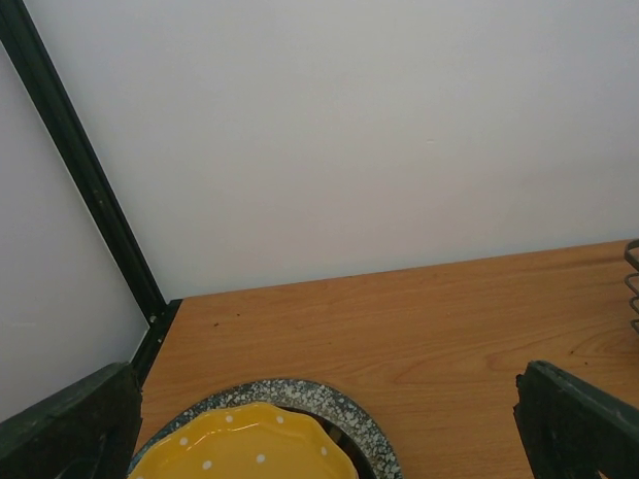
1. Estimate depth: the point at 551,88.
0.497 meters
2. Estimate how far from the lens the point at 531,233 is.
0.601 meters
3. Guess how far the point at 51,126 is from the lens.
0.513 meters
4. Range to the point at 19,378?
0.422 meters
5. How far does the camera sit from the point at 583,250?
0.588 meters
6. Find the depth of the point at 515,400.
0.402 meters
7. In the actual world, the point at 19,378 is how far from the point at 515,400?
0.516 meters
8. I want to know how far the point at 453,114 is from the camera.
0.517 meters
